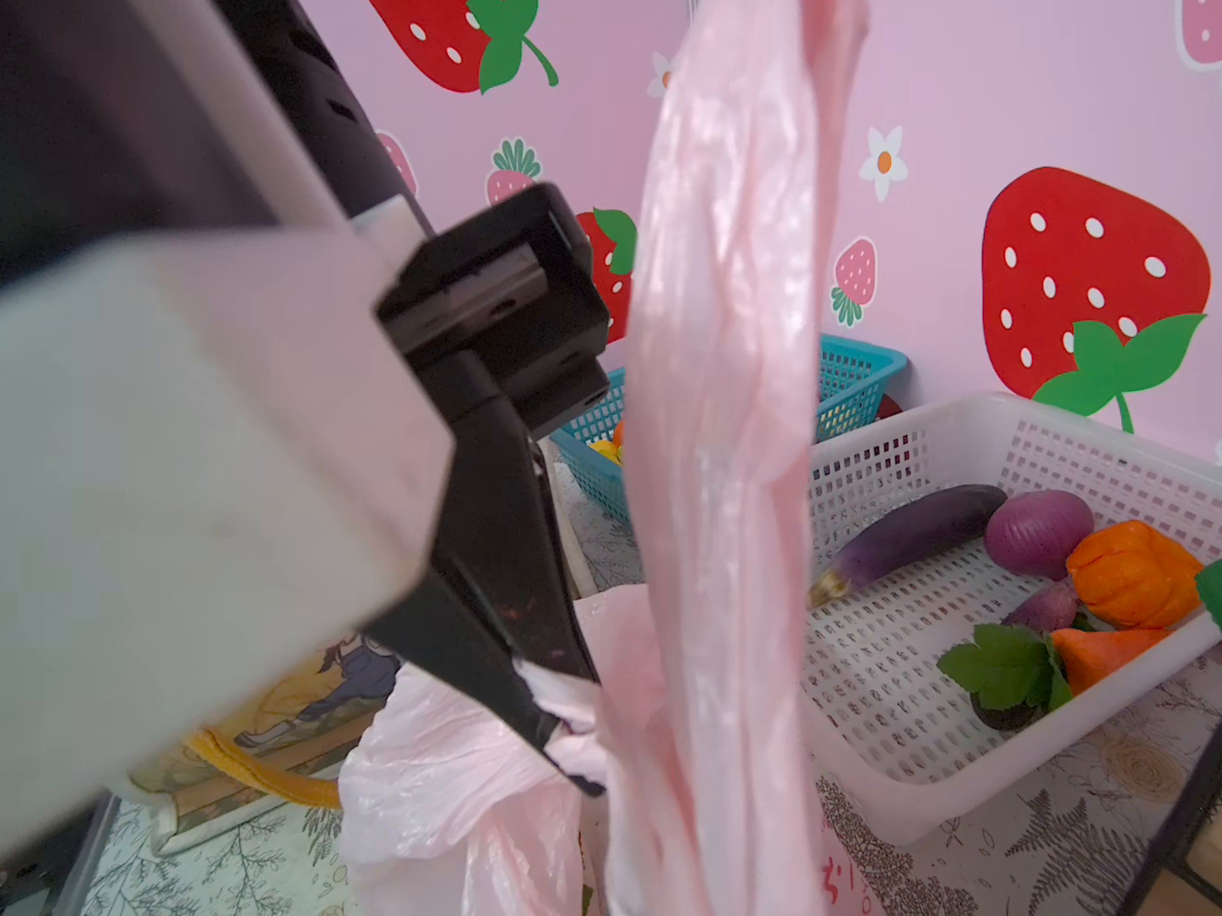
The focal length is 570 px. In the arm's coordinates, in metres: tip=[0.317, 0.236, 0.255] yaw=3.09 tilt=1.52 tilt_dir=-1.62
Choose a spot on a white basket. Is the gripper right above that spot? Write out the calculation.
White basket: pixel (899, 738)
Spot straight below the gripper: below the picture
Offset right in the picture ~ 0.126 m
Offset up in the picture ~ 0.182 m
Picture right, in the arm's axes = (cos(yaw), sin(yaw)) = (cos(3.09), sin(3.09)) = (-0.999, 0.052)
Picture up, in the arm's axes = (-sin(yaw), cos(yaw)) = (-0.052, -0.999)
Move = offset right * picture right + offset up * picture up = 0.126 * (-0.999, 0.052) + 0.182 * (-0.052, -0.999) = (-0.135, -0.175) m
Target = tip + move = (0.317, 0.236) + (-0.135, -0.175) = (0.182, 0.061) m
Distance to move = sqrt((-0.135)**2 + (-0.175)**2) = 0.221 m
Lined up (within 0.02 m)? 0.221 >= 0.02, so no
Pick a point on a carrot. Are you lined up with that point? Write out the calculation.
Carrot: pixel (1096, 653)
Spot straight below the gripper: below the picture
Offset right in the picture ~ 0.227 m
Offset up in the picture ~ 0.175 m
Picture right, in the arm's axes = (cos(yaw), sin(yaw)) = (cos(3.09), sin(3.09)) = (-0.999, 0.052)
Picture up, in the arm's axes = (-sin(yaw), cos(yaw)) = (-0.052, -0.999)
Move = offset right * picture right + offset up * picture up = 0.227 * (-0.999, 0.052) + 0.175 * (-0.052, -0.999) = (-0.236, -0.163) m
Target = tip + move = (0.317, 0.236) + (-0.236, -0.163) = (0.081, 0.073) m
Distance to move = sqrt((-0.236)**2 + (-0.163)**2) = 0.287 m
Lined up (within 0.02 m)? 0.287 >= 0.02, so no
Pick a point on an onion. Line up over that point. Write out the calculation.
Onion: pixel (1040, 527)
Spot straight below the gripper: below the picture
Offset right in the picture ~ 0.261 m
Offset up in the picture ~ 0.294 m
Picture right, in the arm's axes = (cos(yaw), sin(yaw)) = (cos(3.09), sin(3.09)) = (-0.999, 0.052)
Picture up, in the arm's axes = (-sin(yaw), cos(yaw)) = (-0.052, -0.999)
Move = offset right * picture right + offset up * picture up = 0.261 * (-0.999, 0.052) + 0.294 * (-0.052, -0.999) = (-0.276, -0.280) m
Target = tip + move = (0.317, 0.236) + (-0.276, -0.280) = (0.041, -0.044) m
Distance to move = sqrt((-0.276)**2 + (-0.280)**2) = 0.393 m
Already lined up (within 0.02 m)? 0.393 >= 0.02, so no
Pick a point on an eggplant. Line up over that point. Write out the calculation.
Eggplant: pixel (933, 523)
Spot straight below the gripper: below the picture
Offset right in the picture ~ 0.203 m
Offset up in the picture ~ 0.340 m
Picture right, in the arm's axes = (cos(yaw), sin(yaw)) = (cos(3.09), sin(3.09)) = (-0.999, 0.052)
Picture up, in the arm's axes = (-sin(yaw), cos(yaw)) = (-0.052, -0.999)
Move = offset right * picture right + offset up * picture up = 0.203 * (-0.999, 0.052) + 0.340 * (-0.052, -0.999) = (-0.220, -0.329) m
Target = tip + move = (0.317, 0.236) + (-0.220, -0.329) = (0.097, -0.093) m
Distance to move = sqrt((-0.220)**2 + (-0.329)**2) = 0.396 m
Already lined up (within 0.02 m)? 0.396 >= 0.02, so no
